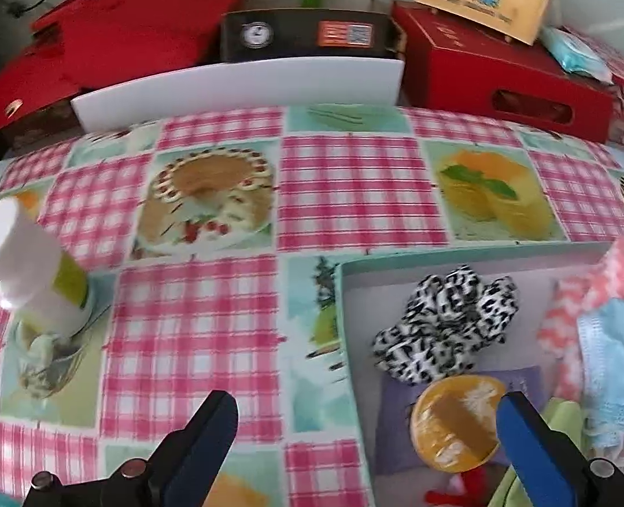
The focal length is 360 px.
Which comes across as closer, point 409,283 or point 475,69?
point 409,283

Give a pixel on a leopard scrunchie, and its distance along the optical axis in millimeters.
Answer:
(444, 333), 180 millimeters

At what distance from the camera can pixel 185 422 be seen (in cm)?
18.1

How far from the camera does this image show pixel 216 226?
0.26 metres

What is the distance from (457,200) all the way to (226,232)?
0.18 meters

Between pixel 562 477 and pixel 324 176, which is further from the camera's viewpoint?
pixel 324 176

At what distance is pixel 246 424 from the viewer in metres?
0.18

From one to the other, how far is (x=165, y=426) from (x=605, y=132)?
67.6 centimetres

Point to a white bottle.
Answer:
(28,271)

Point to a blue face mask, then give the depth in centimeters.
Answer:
[621,364], 13.2 centimeters

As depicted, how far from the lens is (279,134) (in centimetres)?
31.2

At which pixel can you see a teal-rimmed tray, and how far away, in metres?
[347,340], 0.205 metres

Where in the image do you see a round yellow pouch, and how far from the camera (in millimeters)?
[455, 425], 139 millimeters

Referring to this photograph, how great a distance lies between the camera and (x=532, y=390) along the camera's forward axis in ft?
0.55

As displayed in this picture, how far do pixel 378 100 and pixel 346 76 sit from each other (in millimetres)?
49

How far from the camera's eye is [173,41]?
320 millimetres

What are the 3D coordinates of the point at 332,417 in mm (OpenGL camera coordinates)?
(10, -91, -182)

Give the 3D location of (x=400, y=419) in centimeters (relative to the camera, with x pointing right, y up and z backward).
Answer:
(4.5, -8.8, -16.9)

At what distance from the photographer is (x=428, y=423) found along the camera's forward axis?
0.461 feet

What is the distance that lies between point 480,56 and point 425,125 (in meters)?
0.17

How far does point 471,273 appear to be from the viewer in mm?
190
